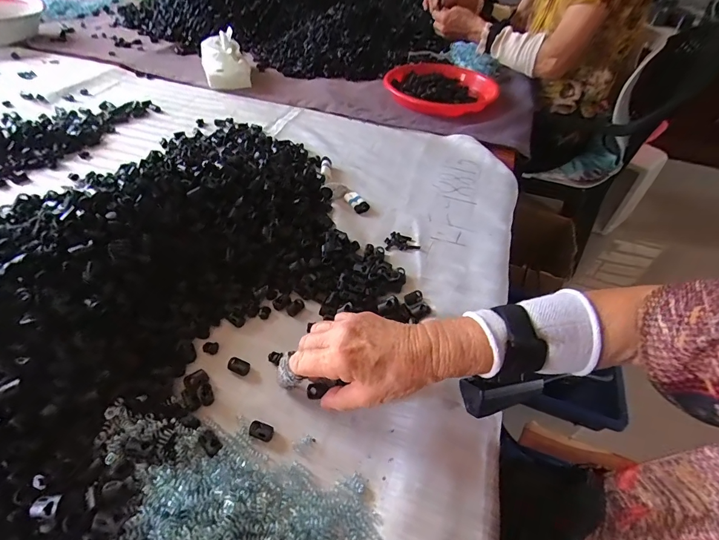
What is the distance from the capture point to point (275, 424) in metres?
0.321

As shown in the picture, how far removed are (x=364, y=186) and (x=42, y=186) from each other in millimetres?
458

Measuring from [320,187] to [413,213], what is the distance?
13.9 centimetres

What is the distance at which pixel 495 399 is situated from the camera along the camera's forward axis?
1.032ft

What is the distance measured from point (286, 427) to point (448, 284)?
234 millimetres

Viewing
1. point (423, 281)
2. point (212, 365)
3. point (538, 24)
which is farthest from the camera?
point (538, 24)

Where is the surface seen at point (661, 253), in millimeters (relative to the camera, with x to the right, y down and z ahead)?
(1039, -57, 1247)

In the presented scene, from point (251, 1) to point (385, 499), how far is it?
1.114 metres

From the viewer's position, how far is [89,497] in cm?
24.0

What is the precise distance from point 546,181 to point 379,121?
40.5cm

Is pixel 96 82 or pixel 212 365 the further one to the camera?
pixel 96 82

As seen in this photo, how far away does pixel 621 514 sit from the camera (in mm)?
263

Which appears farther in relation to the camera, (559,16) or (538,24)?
(538,24)

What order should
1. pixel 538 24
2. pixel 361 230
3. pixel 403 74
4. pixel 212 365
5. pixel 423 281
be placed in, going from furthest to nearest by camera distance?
pixel 403 74 > pixel 538 24 > pixel 361 230 > pixel 423 281 > pixel 212 365

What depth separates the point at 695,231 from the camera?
1182 mm

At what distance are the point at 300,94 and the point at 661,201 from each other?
1120mm

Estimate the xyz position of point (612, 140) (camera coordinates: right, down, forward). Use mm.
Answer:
(473, -242, 680)

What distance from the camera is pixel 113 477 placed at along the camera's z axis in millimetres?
246

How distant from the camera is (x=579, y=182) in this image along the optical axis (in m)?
0.789

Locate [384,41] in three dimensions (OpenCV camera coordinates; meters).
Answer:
(0.056, -0.506, 0.803)

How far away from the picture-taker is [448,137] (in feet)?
2.036

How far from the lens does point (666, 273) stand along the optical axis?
4.206 ft

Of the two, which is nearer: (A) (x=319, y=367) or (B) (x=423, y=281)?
(A) (x=319, y=367)
